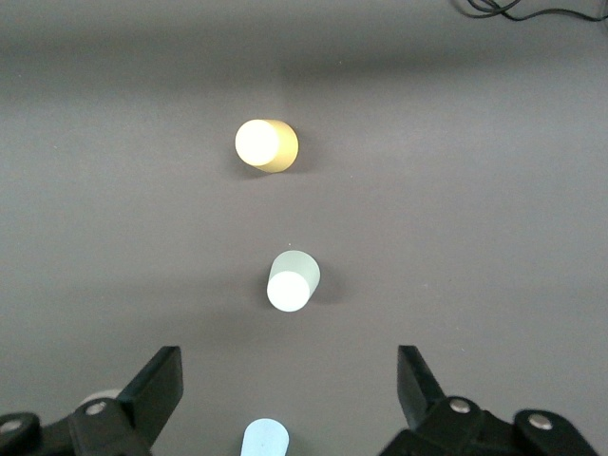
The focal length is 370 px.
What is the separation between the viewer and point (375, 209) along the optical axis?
550mm

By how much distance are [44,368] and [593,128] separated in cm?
93.6

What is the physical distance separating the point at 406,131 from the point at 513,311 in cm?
32.2

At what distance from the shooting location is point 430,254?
556 mm

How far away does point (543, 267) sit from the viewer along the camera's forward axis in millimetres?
552

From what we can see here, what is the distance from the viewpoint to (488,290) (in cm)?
56.1

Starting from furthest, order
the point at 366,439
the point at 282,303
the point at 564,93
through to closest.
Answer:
1. the point at 366,439
2. the point at 564,93
3. the point at 282,303

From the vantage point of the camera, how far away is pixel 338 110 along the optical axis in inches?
20.91

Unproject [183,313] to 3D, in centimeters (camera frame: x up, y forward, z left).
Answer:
(-13.6, 58.8, 19.7)

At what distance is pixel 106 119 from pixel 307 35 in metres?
0.321

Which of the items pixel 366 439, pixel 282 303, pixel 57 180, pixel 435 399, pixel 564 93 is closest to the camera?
pixel 435 399

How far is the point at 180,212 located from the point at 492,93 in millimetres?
490

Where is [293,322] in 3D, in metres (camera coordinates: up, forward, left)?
(-0.148, 0.583, 0.021)

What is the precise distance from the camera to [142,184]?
0.560 metres

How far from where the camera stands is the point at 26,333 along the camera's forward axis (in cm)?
60.5

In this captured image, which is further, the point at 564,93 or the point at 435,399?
the point at 564,93

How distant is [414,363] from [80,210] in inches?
23.41

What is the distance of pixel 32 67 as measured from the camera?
0.541 m

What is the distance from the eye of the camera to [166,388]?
0.135 m

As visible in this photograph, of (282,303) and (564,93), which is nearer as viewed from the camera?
(282,303)

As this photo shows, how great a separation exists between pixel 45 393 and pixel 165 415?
2.162 feet

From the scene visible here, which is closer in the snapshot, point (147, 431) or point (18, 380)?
point (147, 431)

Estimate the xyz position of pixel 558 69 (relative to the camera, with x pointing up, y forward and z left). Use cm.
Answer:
(22.4, 50.9, -35.2)
